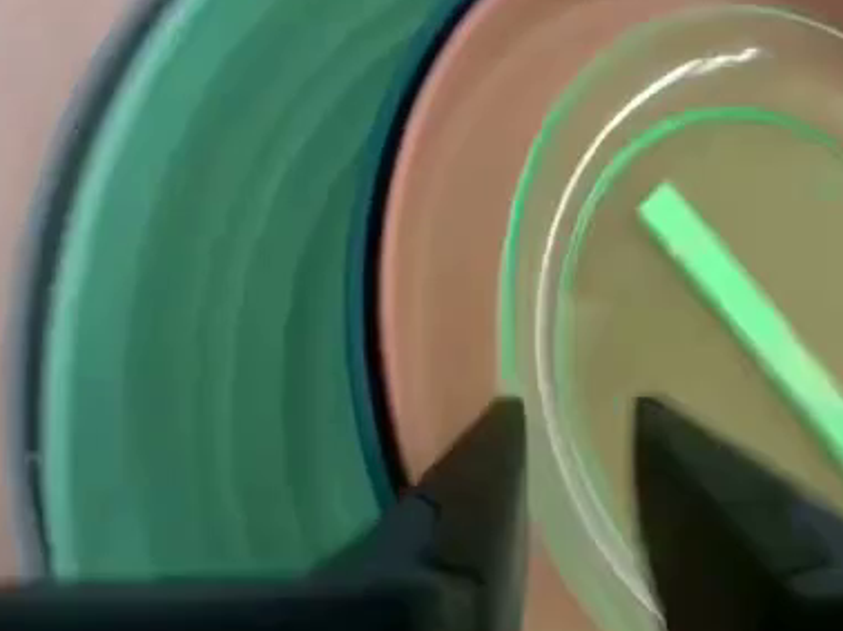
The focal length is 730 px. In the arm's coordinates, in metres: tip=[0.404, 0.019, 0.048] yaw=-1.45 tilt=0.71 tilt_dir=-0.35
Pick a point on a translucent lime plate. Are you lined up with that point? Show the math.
Translucent lime plate: pixel (799, 317)
Going straight down, the gripper lands at: (481, 459)
Error right in the image ≈ 0.080 m
Error up in the image ≈ 0.036 m
Image right, in the arm's axes = (cos(yaw), sin(yaw)) = (cos(-1.45), sin(-1.45)) = (0.121, -0.993)
Image up, in the arm's axes = (-sin(yaw), cos(yaw)) = (0.993, 0.121)
Move = error right × image right + error up × image up = 0.080 × (0.121, -0.993) + 0.036 × (0.993, 0.121) = (0.045, -0.075) m
Target = tip + move = (0.404, 0.019) + (0.045, -0.075) = (0.449, -0.056) m
Length of the move = √(0.045² + (-0.075)²) = 0.087 m
Lined up (within 0.02 m)? 0.087 ≥ 0.02, so no
